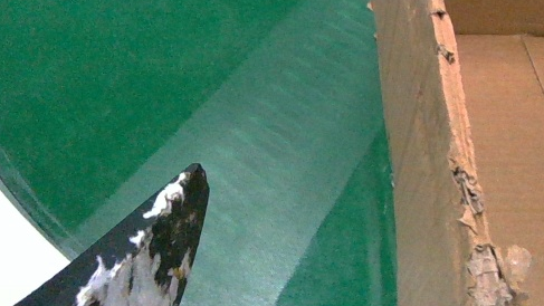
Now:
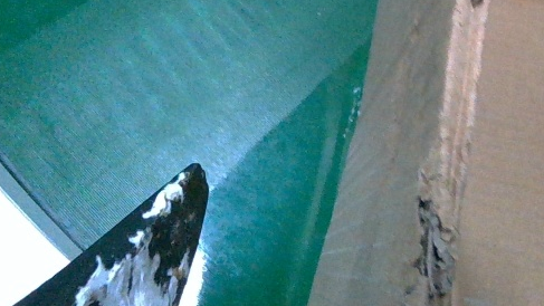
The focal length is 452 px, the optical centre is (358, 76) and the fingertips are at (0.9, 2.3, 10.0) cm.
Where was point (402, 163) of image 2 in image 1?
[437, 167]
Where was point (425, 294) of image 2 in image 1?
[470, 213]
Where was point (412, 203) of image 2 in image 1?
[449, 177]
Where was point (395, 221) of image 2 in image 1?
[444, 194]
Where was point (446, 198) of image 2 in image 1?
[466, 163]
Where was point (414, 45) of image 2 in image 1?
[422, 102]
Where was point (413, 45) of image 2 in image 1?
[421, 103]
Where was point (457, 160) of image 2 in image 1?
[467, 146]
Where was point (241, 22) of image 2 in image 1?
[279, 138]
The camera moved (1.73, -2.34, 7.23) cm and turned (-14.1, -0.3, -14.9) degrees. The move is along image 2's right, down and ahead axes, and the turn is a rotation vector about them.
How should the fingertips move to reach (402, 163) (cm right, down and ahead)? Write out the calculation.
Match in image 1: (437, 167)
Lens distortion: small
Without the rotation = (437, 167) rotated by (14.1, 0.3, 14.9) degrees = (426, 73)
Parallax in y = 73 - 163 = -90 px
Pixels from centre = 73 - 76 = -3 px
Depth = (focal length * move down - pixels from centre * move ahead) / parallax = (452 * (-2.34) - (-3) * 7.23) / (-90) = (-1057.68 - (-21.69)) / (-90) = -1035.99 / (-90) = 11.5 cm
Right of the camera = (x - centre x) * depth / focal length = (402 - 358) * 11.5 / 452 = 1.1 cm
Down from the camera = (y - centre y) * depth / focal length = (163 - 76) * 11.5 / 452 = 2.2 cm
From the fingertips = (right, down, depth) - fingertips = (1.1, 2.2, 11.5) - (0.9, 2.3, 10.0) = (0.2, -0.1, 1.5) cm
Between the fingers? maybe
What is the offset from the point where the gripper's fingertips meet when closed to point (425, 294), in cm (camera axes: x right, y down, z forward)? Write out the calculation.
Match in image 1: (470, 213)
Lens distortion: small
Without the rotation = (470, 213) rotated by (14.1, 0.3, 14.9) degrees = (444, 122)
Parallax in y = 122 - 294 = -172 px
Pixels from centre = 122 - 76 = 46 px
Depth = (focal length * move down - pixels from centre * move ahead) / parallax = (452 * (-2.34) - 46 * 7.23) / (-172) = (-1057.68 - 332.58) / (-172) = -1390.26 / (-172) = 8.1 cm
Right of the camera = (x - centre x) * depth / focal length = (425 - 358) * 8.1 / 452 = 1.2 cm
Down from the camera = (y - centre y) * depth / focal length = (294 - 76) * 8.1 / 452 = 3.9 cm
From the fingertips = (right, down, depth) - fingertips = (1.2, 3.9, 8.1) - (0.9, 2.3, 10.0) = (0.3, 1.6, -1.9) cm
Between the fingers? maybe
